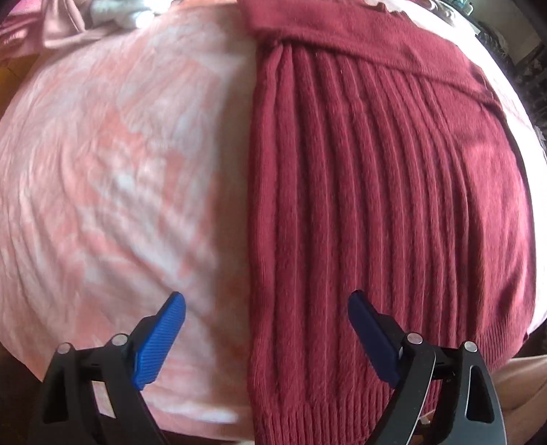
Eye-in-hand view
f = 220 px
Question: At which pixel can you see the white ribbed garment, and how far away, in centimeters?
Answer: The camera can't see the white ribbed garment from here.

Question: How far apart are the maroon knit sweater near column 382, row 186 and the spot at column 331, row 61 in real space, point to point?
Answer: Around 13.8cm

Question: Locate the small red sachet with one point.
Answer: I can't see the small red sachet here.

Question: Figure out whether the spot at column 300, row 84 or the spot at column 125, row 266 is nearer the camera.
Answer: The spot at column 125, row 266

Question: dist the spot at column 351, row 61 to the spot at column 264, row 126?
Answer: Around 14.2cm

